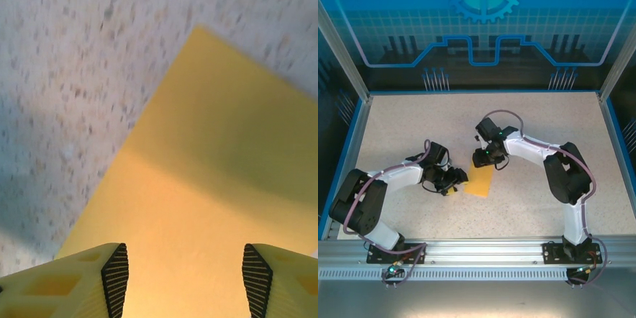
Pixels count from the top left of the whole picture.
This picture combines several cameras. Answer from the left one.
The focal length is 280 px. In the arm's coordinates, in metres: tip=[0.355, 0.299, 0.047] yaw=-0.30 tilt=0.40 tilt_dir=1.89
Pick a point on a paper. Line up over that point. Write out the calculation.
Paper: pixel (239, 171)
Going straight down, the gripper lands at: (205, 215)
Offset right in the picture ≈ 0.014 m
Offset up in the picture ≈ 0.021 m
Picture right, in the arm's axes = (cos(yaw), sin(yaw)) = (cos(-0.30), sin(-0.30)) = (0.955, -0.296)
Picture up, in the arm's axes = (-sin(yaw), cos(yaw)) = (0.296, 0.955)
Move = offset right × picture right + offset up × picture up = 0.014 × (0.955, -0.296) + 0.021 × (0.296, 0.955) = (0.020, 0.016) m
Goal = tip + move = (0.355, 0.299) + (0.020, 0.016) = (0.375, 0.315) m
Length of the move = √(0.020² + 0.016²) = 0.026 m
Already lined up (within 0.02 m)? 0.026 ≥ 0.02, so no
